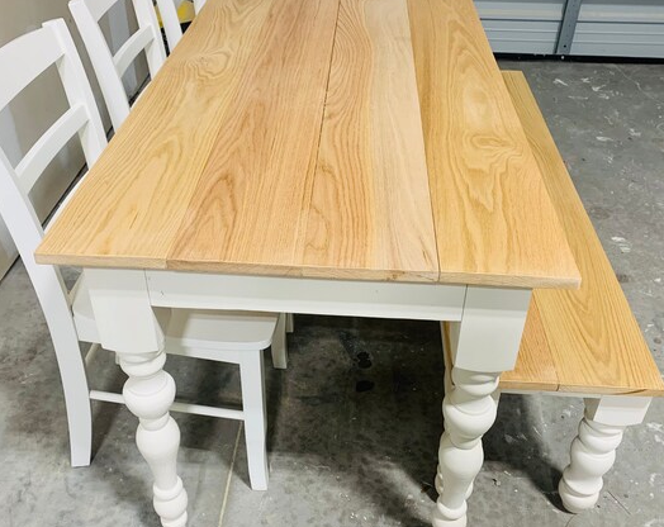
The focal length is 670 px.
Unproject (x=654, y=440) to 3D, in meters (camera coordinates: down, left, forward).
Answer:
(0.43, -0.79, 1.66)

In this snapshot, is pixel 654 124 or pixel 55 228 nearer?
pixel 55 228

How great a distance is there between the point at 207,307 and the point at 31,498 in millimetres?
820

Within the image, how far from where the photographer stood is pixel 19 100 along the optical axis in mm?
2160

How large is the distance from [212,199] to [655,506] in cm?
121

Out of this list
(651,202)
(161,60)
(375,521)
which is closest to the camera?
(375,521)

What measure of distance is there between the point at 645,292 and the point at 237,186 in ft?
5.06

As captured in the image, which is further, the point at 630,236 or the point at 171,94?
the point at 630,236

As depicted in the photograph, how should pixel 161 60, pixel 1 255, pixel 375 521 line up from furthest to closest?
pixel 1 255
pixel 161 60
pixel 375 521

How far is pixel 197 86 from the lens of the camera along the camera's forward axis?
1.37 metres

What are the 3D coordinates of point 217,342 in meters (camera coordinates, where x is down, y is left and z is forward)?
(0.15, 0.21, 1.25)

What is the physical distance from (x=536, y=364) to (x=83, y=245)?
2.66 feet

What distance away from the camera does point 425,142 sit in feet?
3.92

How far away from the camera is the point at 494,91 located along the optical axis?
54.0 inches

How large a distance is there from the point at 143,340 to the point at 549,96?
109 inches

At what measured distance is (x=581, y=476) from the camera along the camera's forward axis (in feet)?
4.61

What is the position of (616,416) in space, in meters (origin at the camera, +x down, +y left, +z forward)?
(0.29, -0.53, 1.27)

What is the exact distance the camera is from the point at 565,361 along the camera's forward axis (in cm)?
124

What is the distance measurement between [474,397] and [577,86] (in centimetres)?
271

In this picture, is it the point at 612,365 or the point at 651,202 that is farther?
the point at 651,202

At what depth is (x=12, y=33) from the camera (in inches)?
84.1

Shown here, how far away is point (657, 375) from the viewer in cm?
123

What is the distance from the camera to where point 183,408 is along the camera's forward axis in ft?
4.59
